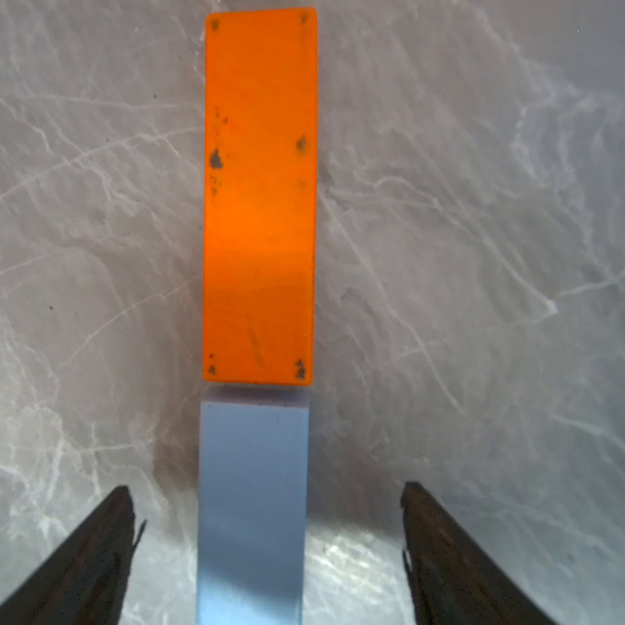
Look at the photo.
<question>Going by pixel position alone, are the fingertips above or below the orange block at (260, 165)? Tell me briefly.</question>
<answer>The fingertips appear below the orange block at (260, 165) in the photo.</answer>
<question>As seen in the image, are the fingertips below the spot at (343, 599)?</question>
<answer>No.</answer>
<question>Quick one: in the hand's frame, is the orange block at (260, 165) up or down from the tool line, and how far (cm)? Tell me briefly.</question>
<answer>The gripper should go 8 centimetres up.</answer>
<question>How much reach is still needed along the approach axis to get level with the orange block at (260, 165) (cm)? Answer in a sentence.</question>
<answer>The axial distance from the jaws to the orange block at (260, 165) is 3 centimetres.</answer>
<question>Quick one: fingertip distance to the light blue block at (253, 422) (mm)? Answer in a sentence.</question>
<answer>Measured from the fingertips, the light blue block at (253, 422) is 24 millimetres away.</answer>
